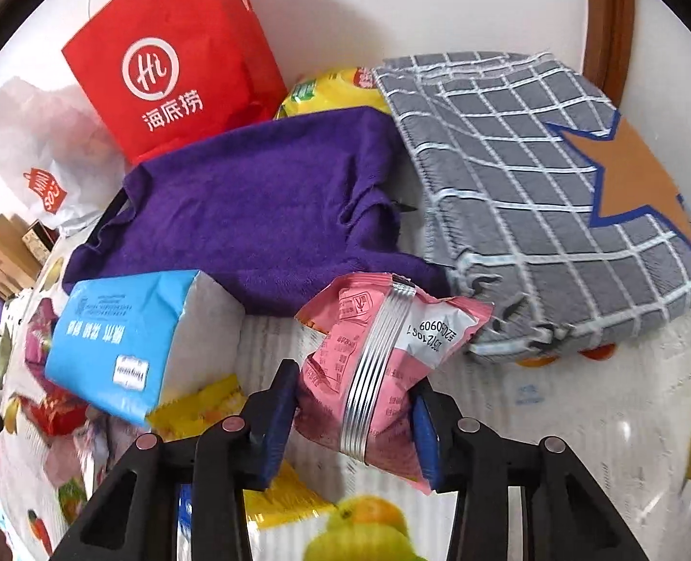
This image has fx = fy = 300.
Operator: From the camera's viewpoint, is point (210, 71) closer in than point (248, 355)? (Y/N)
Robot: N
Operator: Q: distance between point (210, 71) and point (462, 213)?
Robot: 11.2 inches
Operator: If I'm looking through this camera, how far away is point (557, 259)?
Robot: 5.3 inches
